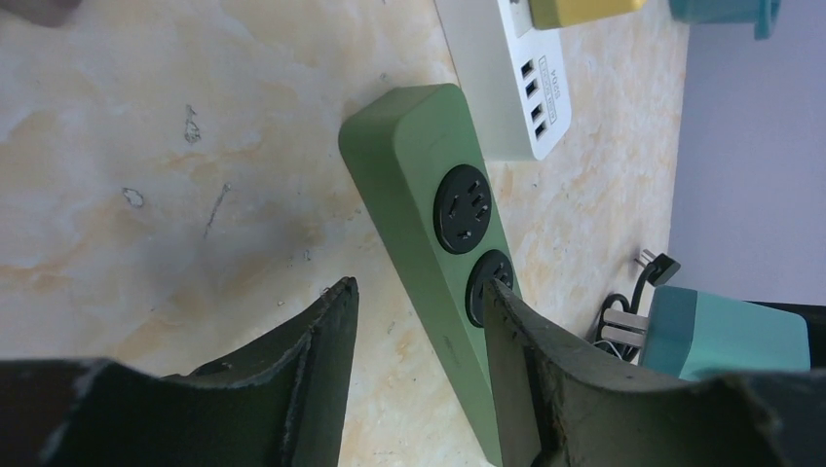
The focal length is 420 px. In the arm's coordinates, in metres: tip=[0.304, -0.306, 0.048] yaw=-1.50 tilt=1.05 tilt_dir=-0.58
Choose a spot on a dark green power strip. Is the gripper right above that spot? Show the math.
Dark green power strip: pixel (408, 138)
Where the gripper would land: (357, 274)
Error right in the picture ≈ -0.002 m
Error up in the picture ≈ 0.052 m
Picture right, in the arm's axes = (cos(yaw), sin(yaw)) = (cos(-1.50), sin(-1.50)) = (0.071, -0.997)
Picture up, in the arm's axes = (-sin(yaw), cos(yaw)) = (0.997, 0.071)
Move = error right · picture right + error up · picture up = -0.002 · (0.071, -0.997) + 0.052 · (0.997, 0.071) = (0.052, 0.006) m
Goal = tip + move = (0.304, -0.306) + (0.052, 0.006) = (0.356, -0.300) m
Length of the move = √(0.052² + 0.006²) = 0.052 m
Lined up (within 0.02 m)? 0.052 ≥ 0.02, so no
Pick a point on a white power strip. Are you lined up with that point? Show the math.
White power strip: pixel (506, 53)
Where the gripper would land: (357, 274)
Error right in the picture ≈ 0.056 m
Error up in the picture ≈ 0.093 m
Picture right, in the arm's axes = (cos(yaw), sin(yaw)) = (cos(-1.50), sin(-1.50)) = (0.071, -0.997)
Picture up, in the arm's axes = (-sin(yaw), cos(yaw)) = (0.997, 0.071)
Move = error right · picture right + error up · picture up = 0.056 · (0.071, -0.997) + 0.093 · (0.997, 0.071) = (0.097, -0.049) m
Goal = tip + move = (0.304, -0.306) + (0.097, -0.049) = (0.401, -0.355) m
Length of the move = √(0.097² + (-0.049)²) = 0.109 m
Lined up (within 0.02 m)? 0.109 ≥ 0.02, so no
